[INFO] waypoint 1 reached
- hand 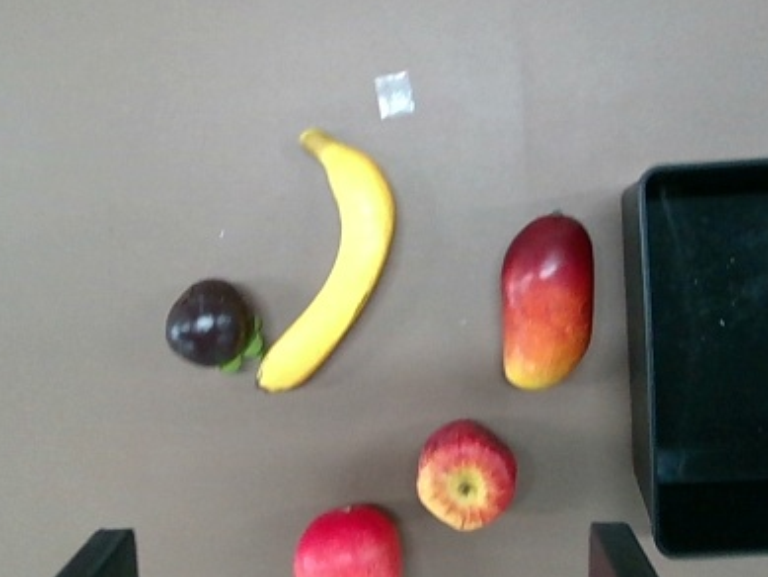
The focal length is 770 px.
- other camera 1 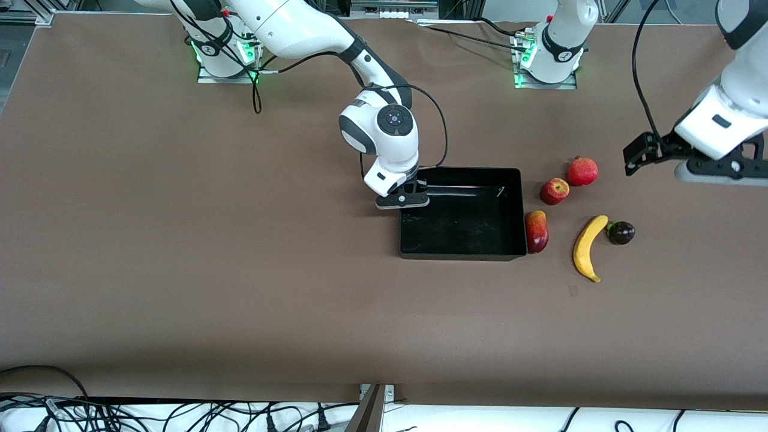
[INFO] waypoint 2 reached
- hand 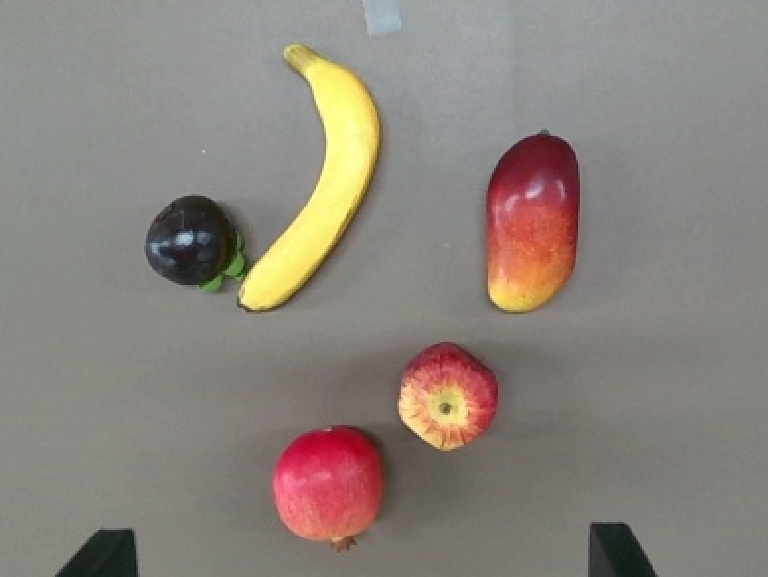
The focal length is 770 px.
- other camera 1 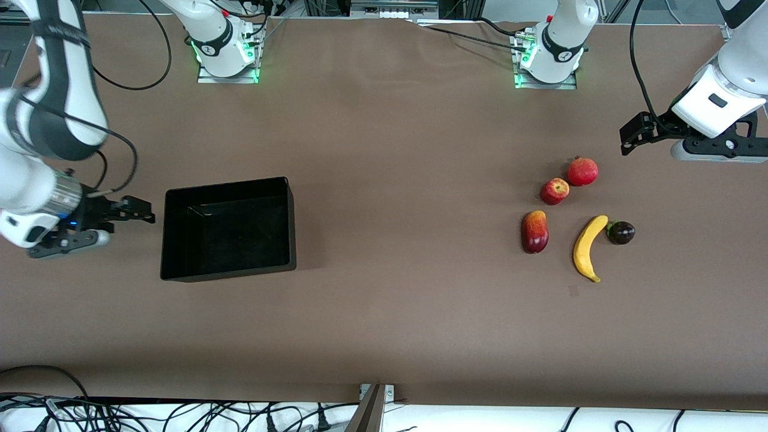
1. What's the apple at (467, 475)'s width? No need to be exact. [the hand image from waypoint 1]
I'd estimate 7 cm.
